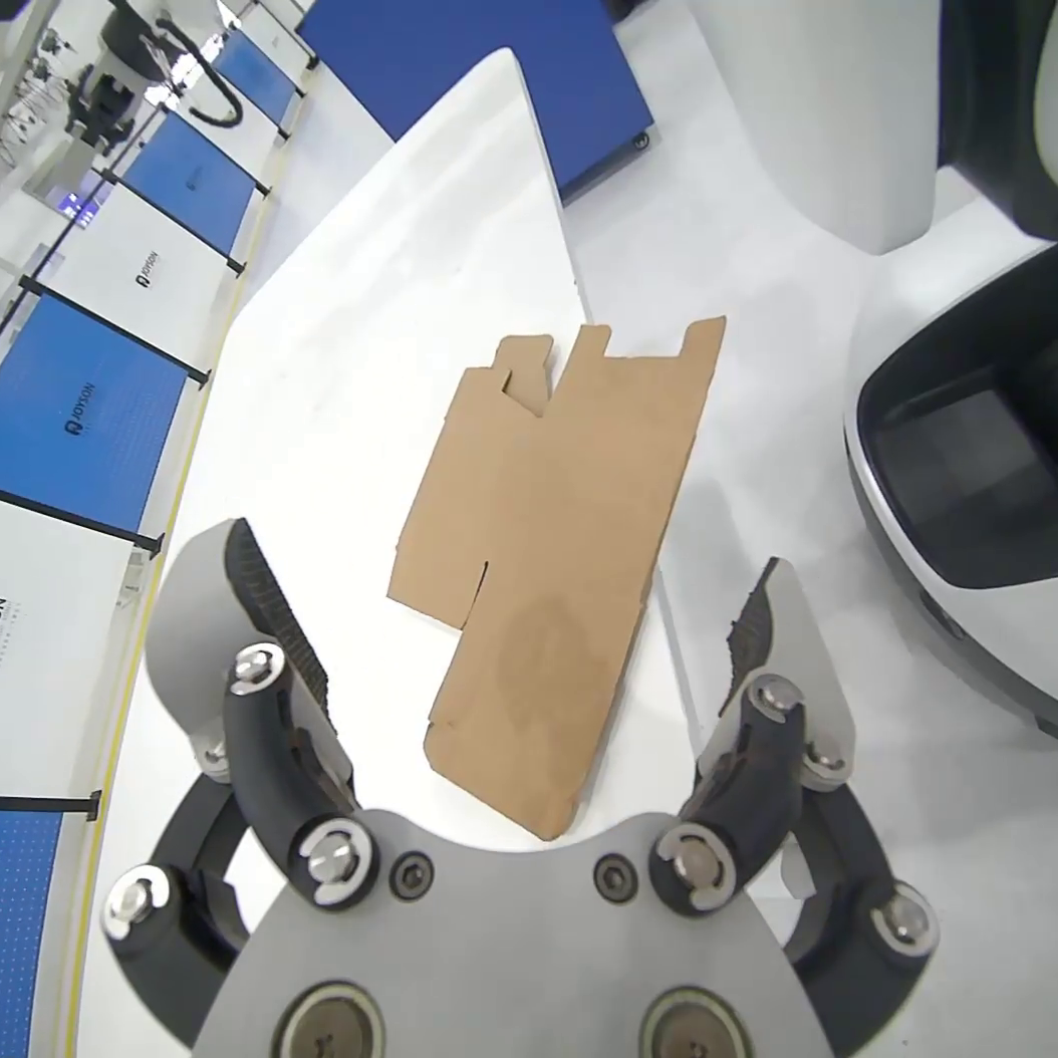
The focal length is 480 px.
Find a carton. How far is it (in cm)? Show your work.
Position in the image: (547, 543)
Opposite edges: (460, 788), (594, 325)
Size in pixels = sqrt((594 - 460)^2 + (788 - 325)^2) = 482 px
True size ≈ 23.9 cm
Distance from the camera = focal length * true size / size in pixels = 480 * 23.9 / 482 = 23.8 cm
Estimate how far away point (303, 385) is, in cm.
50.9
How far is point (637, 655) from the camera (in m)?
0.19
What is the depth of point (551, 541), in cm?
22.8
